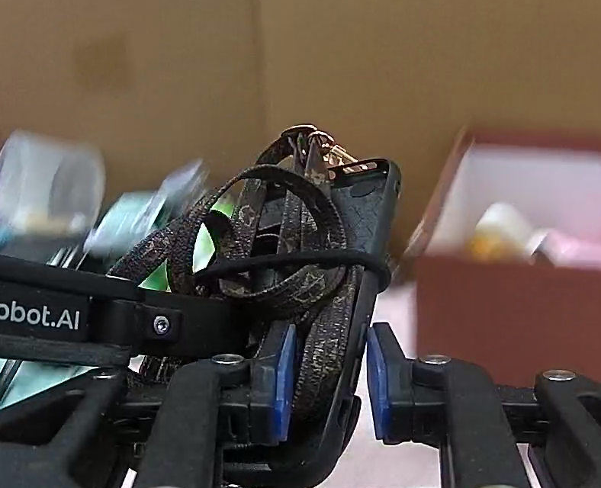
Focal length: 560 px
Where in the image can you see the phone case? 364,209
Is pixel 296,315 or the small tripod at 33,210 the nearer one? Small tripod not found.
